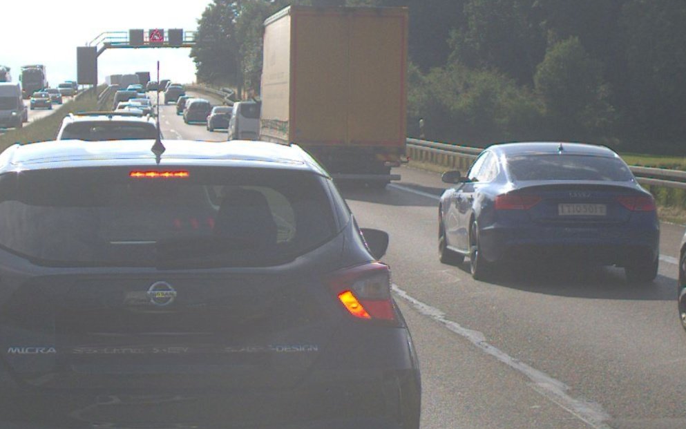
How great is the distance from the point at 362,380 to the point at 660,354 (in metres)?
9.00

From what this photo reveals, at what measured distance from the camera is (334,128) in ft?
167

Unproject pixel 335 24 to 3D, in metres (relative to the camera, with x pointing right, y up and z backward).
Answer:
(-0.17, 4.05, -50.84)

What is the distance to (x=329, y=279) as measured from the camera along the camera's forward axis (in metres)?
7.50

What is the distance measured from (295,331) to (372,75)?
43492mm

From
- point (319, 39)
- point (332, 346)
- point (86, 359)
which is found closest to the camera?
point (86, 359)

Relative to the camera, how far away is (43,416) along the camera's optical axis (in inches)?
297

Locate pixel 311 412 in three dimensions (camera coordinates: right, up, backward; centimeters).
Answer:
(-10, -62, -747)

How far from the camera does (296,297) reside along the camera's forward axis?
7499 mm

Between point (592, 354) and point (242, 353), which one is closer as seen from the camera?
point (242, 353)

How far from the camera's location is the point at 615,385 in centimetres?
1413

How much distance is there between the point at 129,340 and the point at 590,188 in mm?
15708

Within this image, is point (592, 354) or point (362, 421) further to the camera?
point (592, 354)

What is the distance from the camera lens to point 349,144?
5089 centimetres

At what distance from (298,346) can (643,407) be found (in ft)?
18.9

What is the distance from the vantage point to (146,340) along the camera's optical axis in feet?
24.4

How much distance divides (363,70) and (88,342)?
4398 cm

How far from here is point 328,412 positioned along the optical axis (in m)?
7.51

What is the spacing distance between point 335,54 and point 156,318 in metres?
43.7

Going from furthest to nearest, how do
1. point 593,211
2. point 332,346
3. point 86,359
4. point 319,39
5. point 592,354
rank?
point 319,39 → point 593,211 → point 592,354 → point 332,346 → point 86,359

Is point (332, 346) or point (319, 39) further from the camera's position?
point (319, 39)

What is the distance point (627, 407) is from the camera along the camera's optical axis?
43.0 ft

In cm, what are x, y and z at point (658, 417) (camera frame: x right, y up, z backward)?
(167, -107, -1268)
